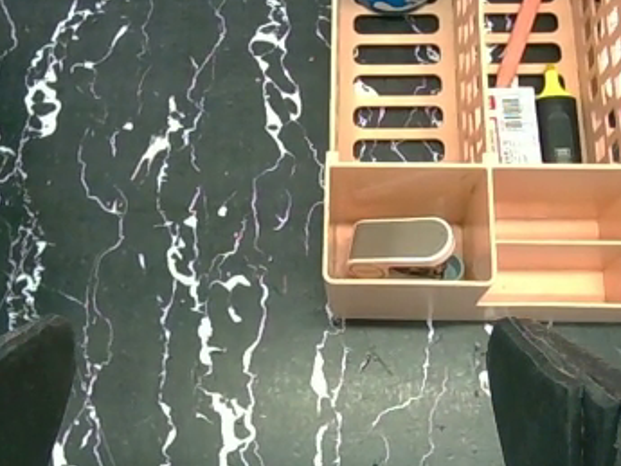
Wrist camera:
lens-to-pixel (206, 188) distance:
460 millimetres.
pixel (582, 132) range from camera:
448 millimetres.
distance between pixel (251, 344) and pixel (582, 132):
247 millimetres.
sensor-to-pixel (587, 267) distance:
406 millimetres.
